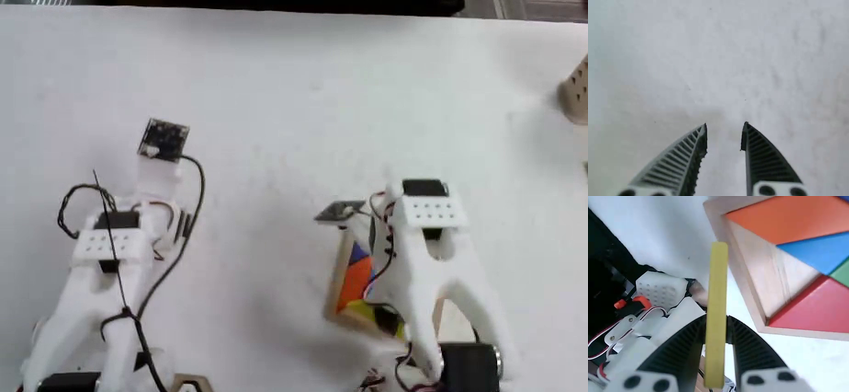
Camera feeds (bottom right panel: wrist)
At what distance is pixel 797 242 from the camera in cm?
11.4

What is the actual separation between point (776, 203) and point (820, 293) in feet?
0.219

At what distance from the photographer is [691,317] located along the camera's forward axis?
0.180m

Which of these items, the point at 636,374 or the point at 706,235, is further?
the point at 706,235

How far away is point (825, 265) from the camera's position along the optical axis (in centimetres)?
11.5

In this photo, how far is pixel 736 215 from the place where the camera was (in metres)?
0.120

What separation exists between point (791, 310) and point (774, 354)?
6.7cm

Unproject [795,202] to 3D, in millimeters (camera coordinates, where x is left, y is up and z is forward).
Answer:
(-43, 48, 101)

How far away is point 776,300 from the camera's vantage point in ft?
0.492

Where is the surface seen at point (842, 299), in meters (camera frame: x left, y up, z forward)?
(-0.084, -0.005, 0.124)

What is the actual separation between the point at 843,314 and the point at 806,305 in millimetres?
24

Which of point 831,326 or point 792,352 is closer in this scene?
point 831,326

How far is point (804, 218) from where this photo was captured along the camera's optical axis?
104 mm

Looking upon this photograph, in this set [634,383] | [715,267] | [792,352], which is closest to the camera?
[634,383]

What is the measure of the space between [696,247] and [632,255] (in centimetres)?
8.2

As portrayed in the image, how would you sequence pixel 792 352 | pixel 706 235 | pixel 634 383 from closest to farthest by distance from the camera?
pixel 634 383 < pixel 706 235 < pixel 792 352

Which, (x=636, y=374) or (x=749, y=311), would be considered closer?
(x=636, y=374)

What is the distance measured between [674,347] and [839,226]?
109mm

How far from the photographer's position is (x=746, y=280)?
14.9 centimetres

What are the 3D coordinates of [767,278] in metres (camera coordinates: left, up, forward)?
(-0.039, 0.009, 0.141)

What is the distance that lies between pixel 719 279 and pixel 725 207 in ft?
0.173

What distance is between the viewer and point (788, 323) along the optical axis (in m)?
0.156

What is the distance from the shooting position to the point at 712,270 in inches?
3.96
